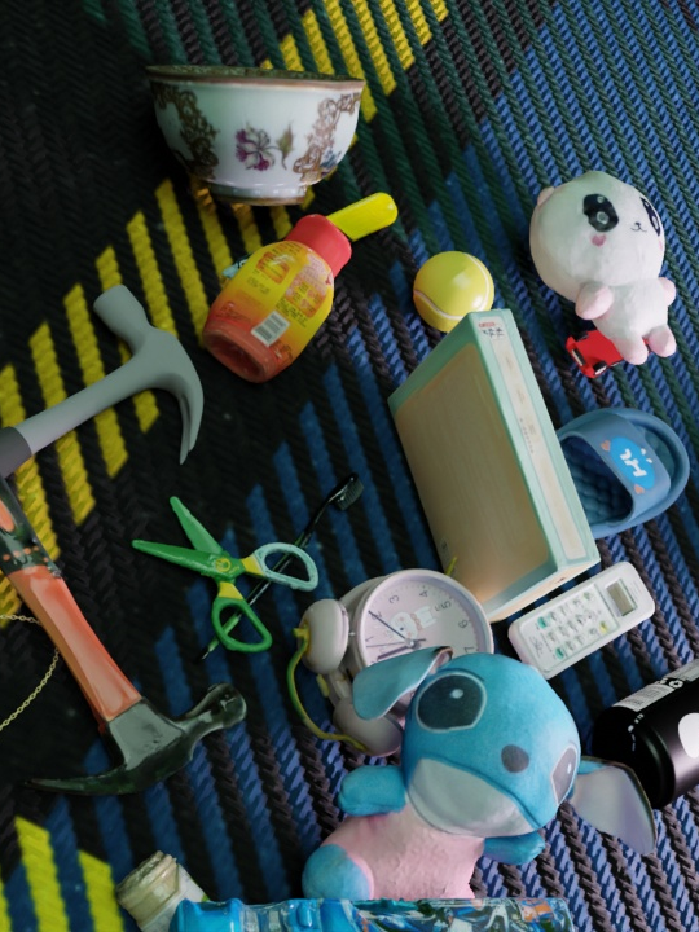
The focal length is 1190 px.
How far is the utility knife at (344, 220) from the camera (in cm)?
94.1
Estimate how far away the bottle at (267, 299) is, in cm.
88.0
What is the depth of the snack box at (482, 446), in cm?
85.7
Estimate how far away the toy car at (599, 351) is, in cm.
105.0
